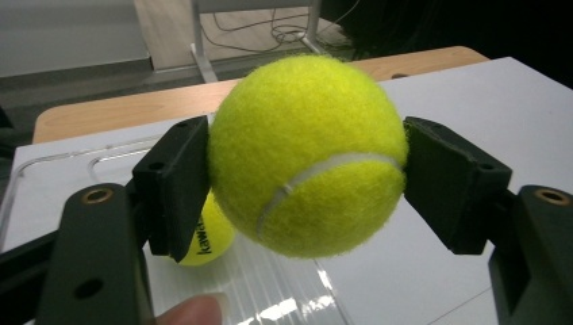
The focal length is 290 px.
the yellow tennis ball grasp width (mm) = 56
the yellow tennis ball observed depth (mm) = 66
